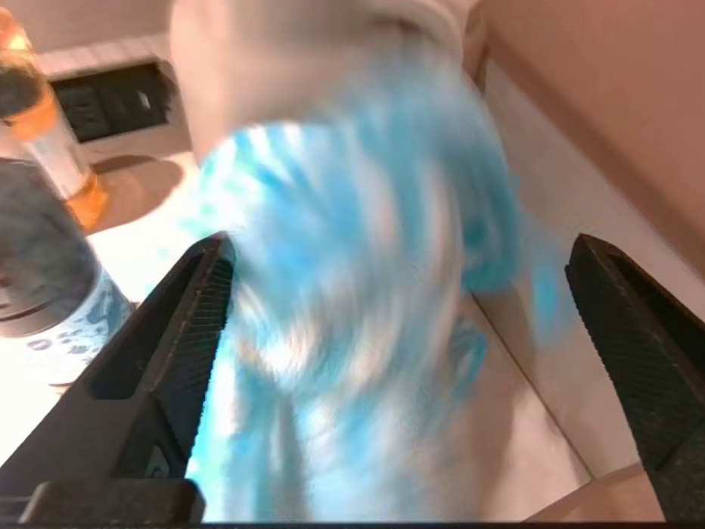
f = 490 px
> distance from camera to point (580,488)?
approx. 0.280 m
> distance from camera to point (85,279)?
approx. 0.236 m
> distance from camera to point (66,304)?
approx. 0.228 m
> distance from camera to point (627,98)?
approx. 0.202 m
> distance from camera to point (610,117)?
approx. 0.212 m
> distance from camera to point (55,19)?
approx. 0.449 m
